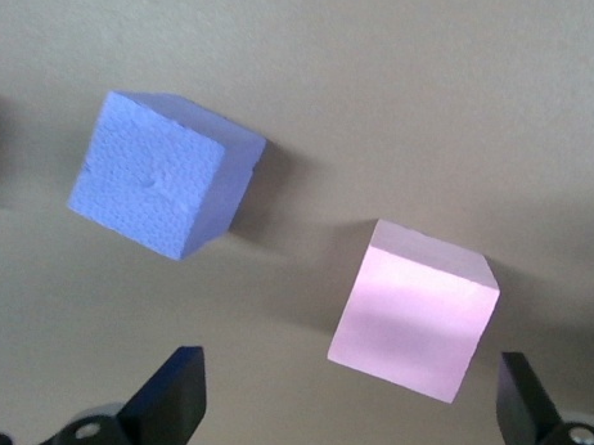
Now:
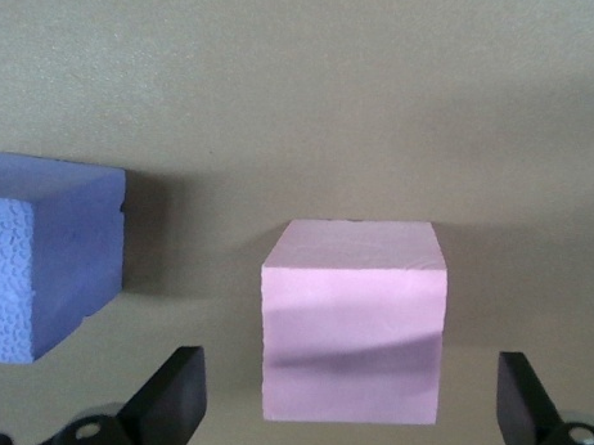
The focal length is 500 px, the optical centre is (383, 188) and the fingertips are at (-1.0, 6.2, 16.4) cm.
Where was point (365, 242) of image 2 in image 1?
[437, 253]
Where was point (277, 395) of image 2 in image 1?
[343, 342]
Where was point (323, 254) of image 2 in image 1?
[409, 251]
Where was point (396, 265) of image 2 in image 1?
[464, 276]
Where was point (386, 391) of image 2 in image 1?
[425, 365]
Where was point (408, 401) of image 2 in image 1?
[437, 379]
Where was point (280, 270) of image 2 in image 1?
[382, 252]
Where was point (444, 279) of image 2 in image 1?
[495, 298]
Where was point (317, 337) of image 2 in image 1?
[392, 308]
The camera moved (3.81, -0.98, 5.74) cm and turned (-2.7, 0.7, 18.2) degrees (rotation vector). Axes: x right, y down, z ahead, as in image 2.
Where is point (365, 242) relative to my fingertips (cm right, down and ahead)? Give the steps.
Same point in image 1: (437, 253)
Lens distortion: small
Without the rotation = (437, 253) rotated by (2.7, -0.7, -18.2) degrees = (445, 210)
Disparity in x = 445 - 365 = 80 px
Pixels from centre = 445 - 383 = 62 px
Depth = (focal length * move right - pixels from centre * move ahead) / disparity = (500 * 3.81 - 62 * 5.74) / 80 = (1905 - 355.88) / 80 = 1549.12 / 80 = 19.4 cm
Right of the camera = (x - centre x) * depth / focal length = (365 - 383) * 19.4 / 500 = -0.7 cm
Down from the camera = (y - centre y) * depth / focal length = (242 - 188) * 19.4 / 500 = 2.1 cm
Offset = (right, down, depth) - fingertips = (-0.7, 2.1, 19.4) - (-1.0, 6.2, 16.4) = (0.3, -4.1, 3.0) cm
Between the fingers? no
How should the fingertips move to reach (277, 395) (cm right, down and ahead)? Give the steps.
Same point in image 1: (343, 342)
Lens distortion: small
Without the rotation = (343, 342) rotated by (2.7, -0.7, -18.2) degrees = (383, 323)
Disparity in x = 383 - 277 = 106 px
Pixels from centre = 383 - 383 = 0 px
Depth = (focal length * move right - pixels from centre * move ahead) / disparity = (500 * 3.81 - 0 * 5.74) / 106 = (1905 - 0) / 106 = 1905 / 106 = 18.0 cm
Right of the camera = (x - centre x) * depth / focal length = (277 - 383) * 18.0 / 500 = -3.8 cm
Down from the camera = (y - centre y) * depth / focal length = (395 - 188) * 18.0 / 500 = 7.5 cm
Offset = (right, down, depth) - fingertips = (-3.8, 7.5, 18.0) - (-1.0, 6.2, 16.4) = (-2.8, 1.3, 1.6) cm
Between the fingers? maybe
